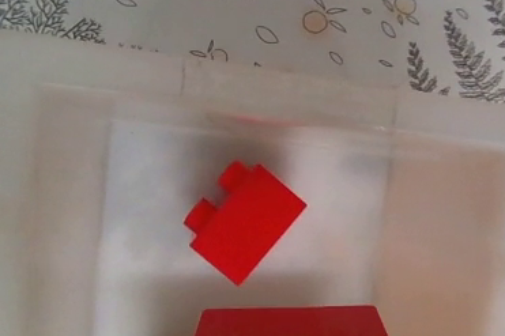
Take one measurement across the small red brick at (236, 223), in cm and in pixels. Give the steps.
Real size ≈ 3.1 cm
Edges: (206, 260), (275, 177)
Apparent size = √((275 - 206)² + (260 - 177)²) = 108 px
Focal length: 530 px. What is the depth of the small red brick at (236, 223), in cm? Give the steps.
Distance = focal length · real size / apparent size = 530 · 3.1 / 108 = 15.2 cm
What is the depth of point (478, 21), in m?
0.195
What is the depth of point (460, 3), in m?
0.194
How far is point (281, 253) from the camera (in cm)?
19.1
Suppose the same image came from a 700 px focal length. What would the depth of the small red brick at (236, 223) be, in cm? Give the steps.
Distance = focal length · real size / apparent size = 700 · 3.1 / 108 = 20.1 cm
